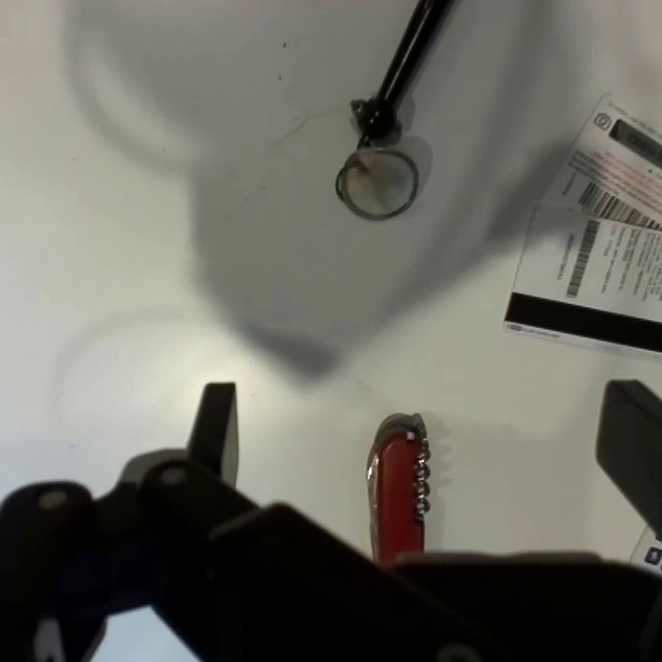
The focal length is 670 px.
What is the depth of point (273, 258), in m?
0.27
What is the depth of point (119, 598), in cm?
11.4
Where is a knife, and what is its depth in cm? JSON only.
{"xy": [398, 492], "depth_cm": 28.3}
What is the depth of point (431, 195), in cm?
27.0
